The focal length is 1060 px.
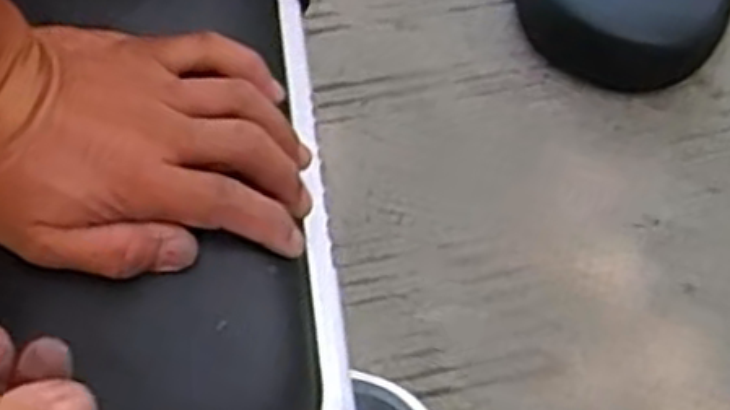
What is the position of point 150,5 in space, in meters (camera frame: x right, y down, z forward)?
(-0.116, -0.107, 0.558)

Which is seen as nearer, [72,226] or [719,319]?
[72,226]

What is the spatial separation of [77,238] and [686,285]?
82.9 centimetres

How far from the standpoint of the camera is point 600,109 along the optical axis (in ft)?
4.041

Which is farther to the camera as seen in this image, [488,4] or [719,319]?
[488,4]

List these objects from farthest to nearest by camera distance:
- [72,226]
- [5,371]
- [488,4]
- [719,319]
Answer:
[488,4] → [719,319] → [72,226] → [5,371]

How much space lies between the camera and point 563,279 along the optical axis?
3.735ft

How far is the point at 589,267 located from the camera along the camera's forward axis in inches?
45.12

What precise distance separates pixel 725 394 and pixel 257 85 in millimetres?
772

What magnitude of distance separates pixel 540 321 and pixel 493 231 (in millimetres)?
109

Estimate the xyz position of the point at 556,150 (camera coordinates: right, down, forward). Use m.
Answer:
(0.214, -0.062, 1.212)

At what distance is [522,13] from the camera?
1.254 meters

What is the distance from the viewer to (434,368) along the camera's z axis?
3.620 feet

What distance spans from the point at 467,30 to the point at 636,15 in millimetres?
192

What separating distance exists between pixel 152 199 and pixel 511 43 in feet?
2.864

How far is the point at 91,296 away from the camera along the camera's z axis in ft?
1.568

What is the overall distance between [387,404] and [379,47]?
1.798 ft

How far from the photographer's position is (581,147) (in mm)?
1212

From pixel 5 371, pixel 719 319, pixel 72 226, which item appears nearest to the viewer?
pixel 5 371

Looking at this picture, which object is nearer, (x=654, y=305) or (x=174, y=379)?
(x=174, y=379)

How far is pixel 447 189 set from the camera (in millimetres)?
1188

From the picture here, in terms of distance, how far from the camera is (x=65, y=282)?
1.569 ft

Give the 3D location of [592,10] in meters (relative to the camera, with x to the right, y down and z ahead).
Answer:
(0.256, -0.221, 1.217)
